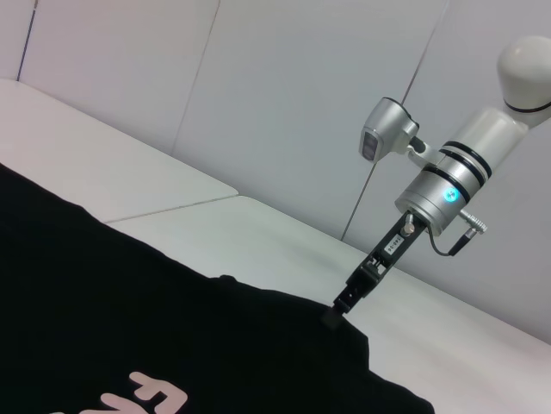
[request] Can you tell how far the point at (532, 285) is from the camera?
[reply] 774 millimetres
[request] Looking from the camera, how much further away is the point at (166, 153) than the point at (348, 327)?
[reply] 417 millimetres
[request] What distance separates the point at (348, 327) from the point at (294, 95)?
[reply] 440 millimetres
